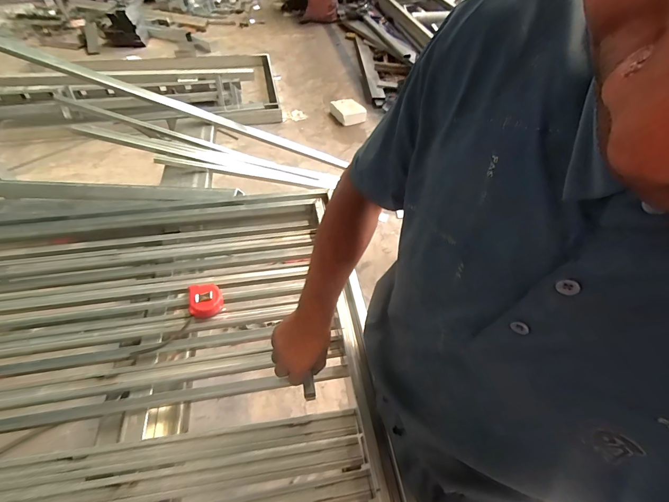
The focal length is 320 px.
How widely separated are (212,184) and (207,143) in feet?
0.59

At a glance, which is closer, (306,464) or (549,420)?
(549,420)

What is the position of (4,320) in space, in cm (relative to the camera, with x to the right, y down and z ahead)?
(-69.2, 14.6, 66.7)

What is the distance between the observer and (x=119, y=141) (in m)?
0.99

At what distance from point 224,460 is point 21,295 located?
59.4 centimetres

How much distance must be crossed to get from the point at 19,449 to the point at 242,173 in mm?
898

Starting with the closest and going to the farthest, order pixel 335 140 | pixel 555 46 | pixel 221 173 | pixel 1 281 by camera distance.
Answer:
pixel 555 46 < pixel 1 281 < pixel 221 173 < pixel 335 140

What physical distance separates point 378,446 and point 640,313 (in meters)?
0.45

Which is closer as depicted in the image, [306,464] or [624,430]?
[624,430]

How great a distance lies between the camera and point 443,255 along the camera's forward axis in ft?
0.89

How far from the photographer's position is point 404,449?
0.44 metres

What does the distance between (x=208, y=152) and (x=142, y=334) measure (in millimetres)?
712

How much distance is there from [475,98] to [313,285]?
344 mm

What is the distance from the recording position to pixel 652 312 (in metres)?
0.16

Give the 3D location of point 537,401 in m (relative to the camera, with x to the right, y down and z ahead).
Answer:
(0.147, 0.108, 0.230)

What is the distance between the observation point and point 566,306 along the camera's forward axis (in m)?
0.19

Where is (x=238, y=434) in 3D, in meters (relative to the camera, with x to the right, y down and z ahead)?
(-0.165, 0.315, 0.546)

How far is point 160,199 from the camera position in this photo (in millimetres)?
975

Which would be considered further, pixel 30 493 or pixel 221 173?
pixel 221 173

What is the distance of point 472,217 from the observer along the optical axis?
240 mm

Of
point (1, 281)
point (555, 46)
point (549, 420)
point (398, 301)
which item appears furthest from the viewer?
point (1, 281)

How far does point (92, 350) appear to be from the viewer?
24.92 inches

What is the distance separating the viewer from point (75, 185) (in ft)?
3.27
